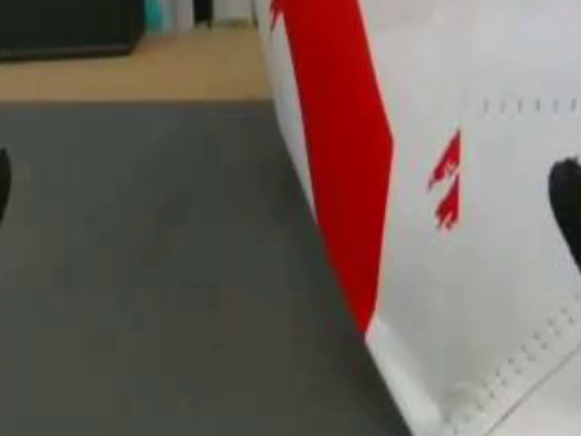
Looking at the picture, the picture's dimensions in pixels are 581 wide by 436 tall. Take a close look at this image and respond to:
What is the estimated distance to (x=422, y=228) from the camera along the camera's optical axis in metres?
0.21

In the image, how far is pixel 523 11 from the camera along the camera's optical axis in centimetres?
18.9

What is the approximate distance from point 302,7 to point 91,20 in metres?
0.53

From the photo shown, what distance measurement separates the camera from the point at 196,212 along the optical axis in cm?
41.5

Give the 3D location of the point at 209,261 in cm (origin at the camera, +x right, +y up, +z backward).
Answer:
(-4.7, -1.8, -36.5)

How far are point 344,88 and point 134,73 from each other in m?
0.48

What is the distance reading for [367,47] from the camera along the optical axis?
208mm

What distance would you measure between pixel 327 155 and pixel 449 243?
2.01 inches

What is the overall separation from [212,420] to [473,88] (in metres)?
0.14

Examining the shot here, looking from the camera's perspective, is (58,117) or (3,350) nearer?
(3,350)

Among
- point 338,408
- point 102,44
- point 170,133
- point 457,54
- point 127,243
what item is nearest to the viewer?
point 457,54

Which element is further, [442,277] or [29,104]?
[29,104]

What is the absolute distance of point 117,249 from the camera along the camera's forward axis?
378 millimetres

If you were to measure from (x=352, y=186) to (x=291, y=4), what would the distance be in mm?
54

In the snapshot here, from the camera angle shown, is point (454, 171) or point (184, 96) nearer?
point (454, 171)

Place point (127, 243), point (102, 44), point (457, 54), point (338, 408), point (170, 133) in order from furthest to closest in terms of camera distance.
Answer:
point (102, 44) > point (170, 133) > point (127, 243) > point (338, 408) > point (457, 54)

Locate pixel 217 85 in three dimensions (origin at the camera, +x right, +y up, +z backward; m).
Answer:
(-0.073, 0.099, -0.631)

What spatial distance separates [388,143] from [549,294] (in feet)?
0.20

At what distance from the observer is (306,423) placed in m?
0.26

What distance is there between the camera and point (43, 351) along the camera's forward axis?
301mm

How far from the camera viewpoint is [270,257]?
36.9 centimetres

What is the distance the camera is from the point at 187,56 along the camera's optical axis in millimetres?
714

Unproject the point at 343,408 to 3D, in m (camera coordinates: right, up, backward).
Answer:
(0.021, -0.058, -0.269)
